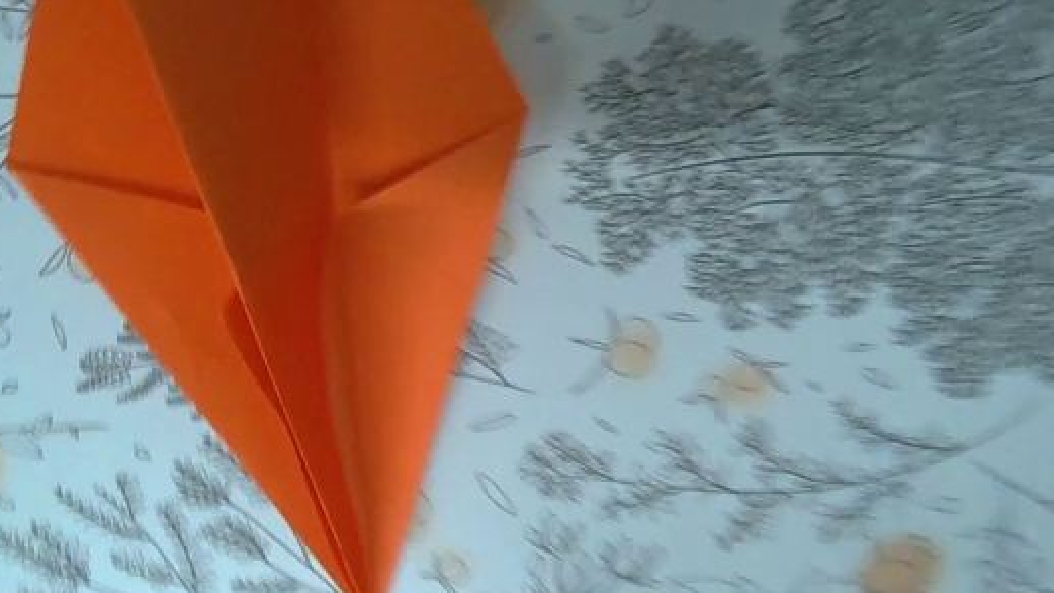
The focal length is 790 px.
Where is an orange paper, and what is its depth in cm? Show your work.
Pixel: (308, 100)
Opposite edges: (21, 179), (483, 260)
Apparent span = √((483 - 21)² + (260 - 179)²) = 469 px
True span ≈ 11.1 cm
Distance = focal length × true span / apparent span = 790 × 11.1 / 469 = 18.7 cm
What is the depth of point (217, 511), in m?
0.20
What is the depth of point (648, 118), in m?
0.19
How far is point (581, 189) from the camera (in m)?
0.19
